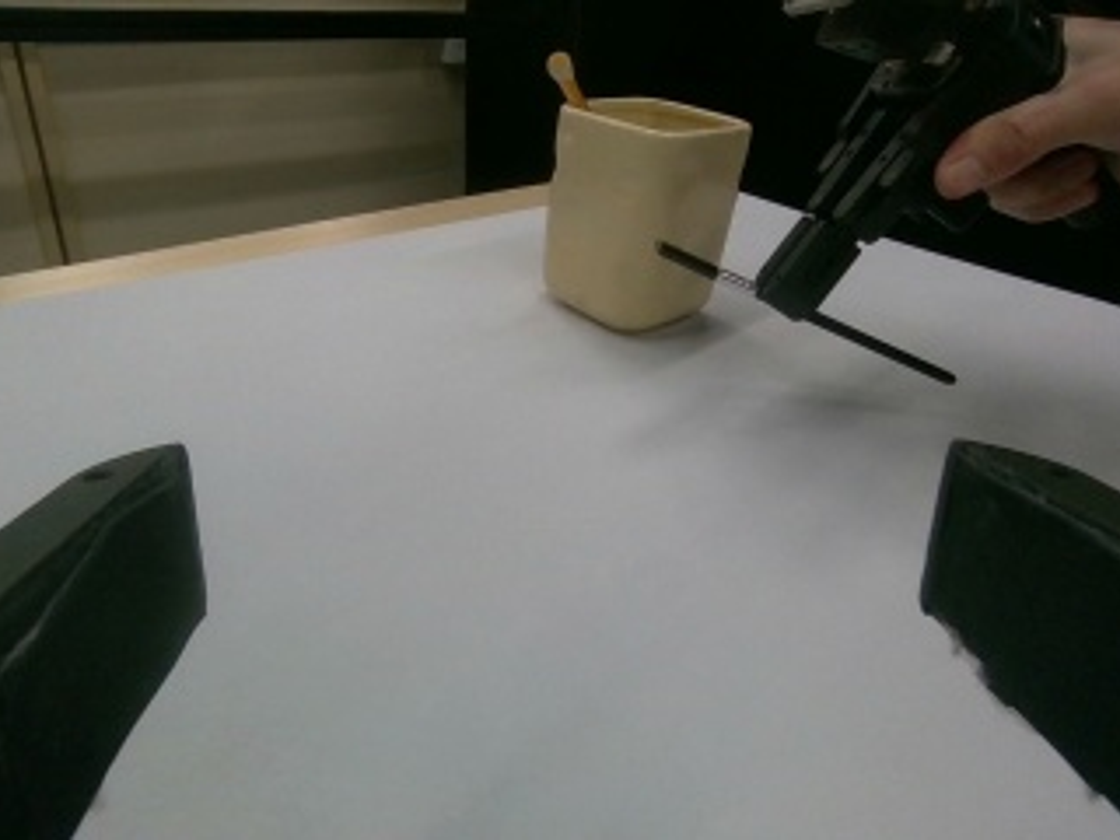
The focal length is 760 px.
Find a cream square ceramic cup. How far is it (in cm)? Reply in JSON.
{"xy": [649, 166], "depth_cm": 37.1}
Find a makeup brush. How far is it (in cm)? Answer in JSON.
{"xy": [572, 96], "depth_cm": 40.0}
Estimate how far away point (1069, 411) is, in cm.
38.7
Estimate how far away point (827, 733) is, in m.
0.213
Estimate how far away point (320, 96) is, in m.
1.601
